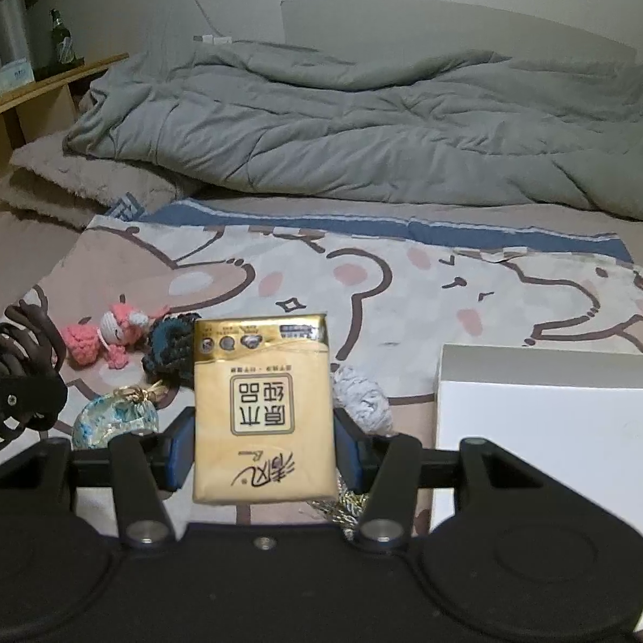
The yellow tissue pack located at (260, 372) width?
4.4 centimetres.
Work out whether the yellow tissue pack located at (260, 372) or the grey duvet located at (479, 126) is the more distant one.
The grey duvet.
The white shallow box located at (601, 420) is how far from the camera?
28.7 centimetres.
